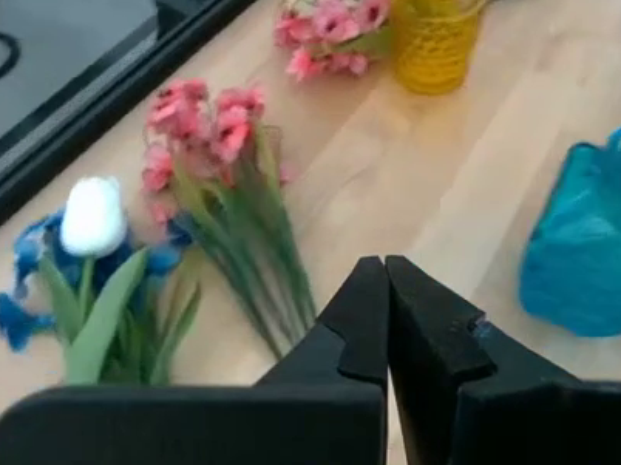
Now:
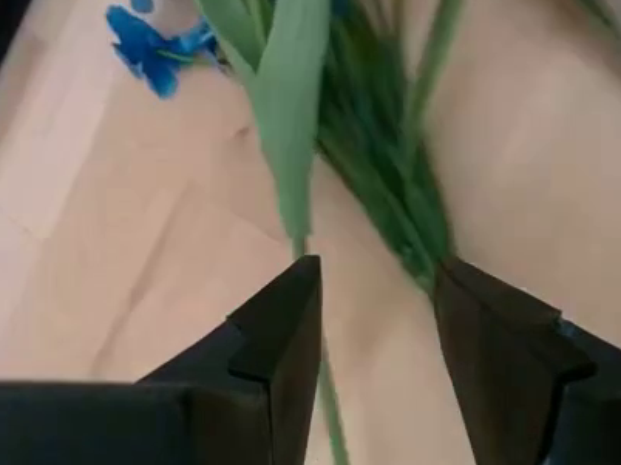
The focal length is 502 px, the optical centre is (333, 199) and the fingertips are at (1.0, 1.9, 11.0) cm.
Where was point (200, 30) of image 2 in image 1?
[52, 313]
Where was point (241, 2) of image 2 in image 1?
[76, 303]
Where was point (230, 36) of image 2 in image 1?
[63, 323]
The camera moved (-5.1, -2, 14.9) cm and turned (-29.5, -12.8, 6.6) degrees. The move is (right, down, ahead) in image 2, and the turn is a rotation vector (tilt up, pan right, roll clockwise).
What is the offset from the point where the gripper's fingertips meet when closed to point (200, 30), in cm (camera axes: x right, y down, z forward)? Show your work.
Same point in image 1: (52, 313)
Lens distortion: too large to triangulate
Depth ≈ 18.8 cm
Right of the camera = (x - centre x) × depth / focal length = (200 - 333) × 18.8 / 502 = -5.0 cm
Down from the camera = (y - centre y) × depth / focal length = (30 - 199) × 18.8 / 502 = -6.3 cm
From the fingertips = (right, down, depth) - fingertips = (-5.0, -6.3, 18.8) - (1.0, 1.9, 11.0) = (-6.0, -8.2, 7.8) cm
Between the fingers? no
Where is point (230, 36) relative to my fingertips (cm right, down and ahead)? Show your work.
Same point in image 1: (63, 323)
Lens distortion: too large to triangulate
Depth ≈ 15.2 cm
Right of the camera = (x - centre x) × depth / focal length = (230 - 333) × 15.2 / 502 = -3.1 cm
Down from the camera = (y - centre y) × depth / focal length = (36 - 199) × 15.2 / 502 = -4.9 cm
From the fingertips = (right, down, depth) - fingertips = (-3.1, -4.9, 15.2) - (1.0, 1.9, 11.0) = (-4.1, -6.8, 4.2) cm
Between the fingers? no
